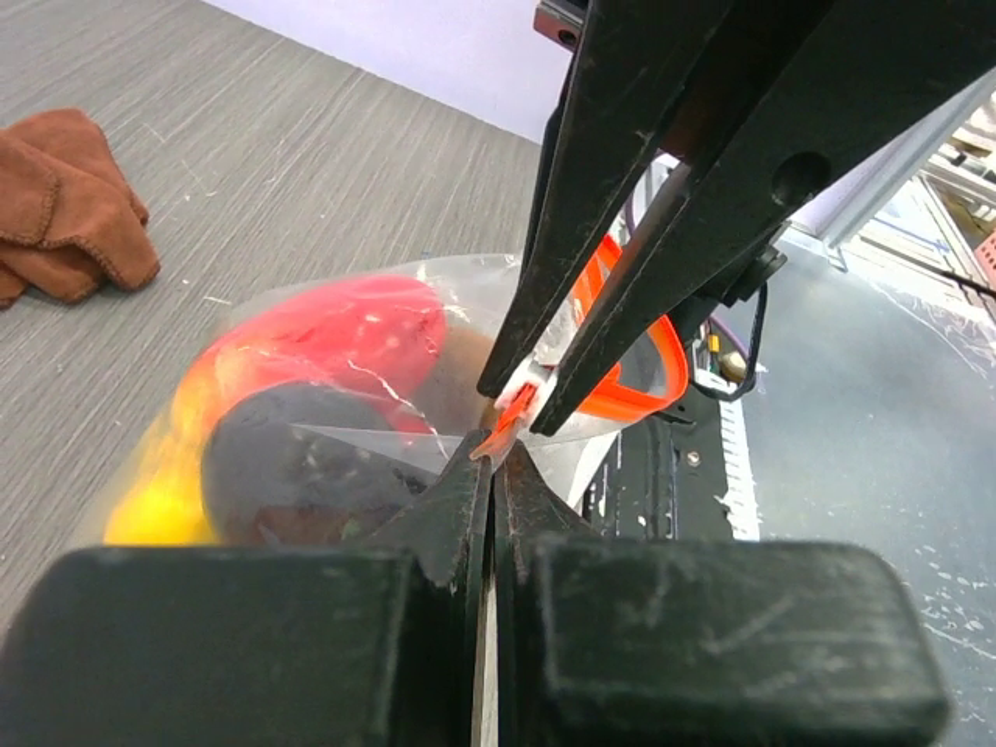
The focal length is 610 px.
**What forward advance puts the fingertips level with the brown cloth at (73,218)?**
21.0 centimetres

**The brown cloth, relative to the gripper: left side or right side?**
Left

